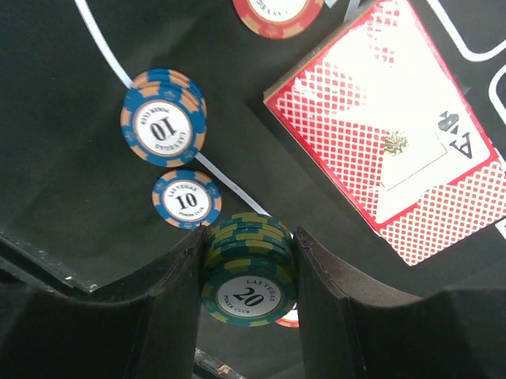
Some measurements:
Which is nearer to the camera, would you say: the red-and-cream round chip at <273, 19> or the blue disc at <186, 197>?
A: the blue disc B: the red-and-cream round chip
B
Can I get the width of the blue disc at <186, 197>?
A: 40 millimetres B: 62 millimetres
A
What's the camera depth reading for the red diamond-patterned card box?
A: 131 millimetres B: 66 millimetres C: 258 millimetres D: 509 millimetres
A
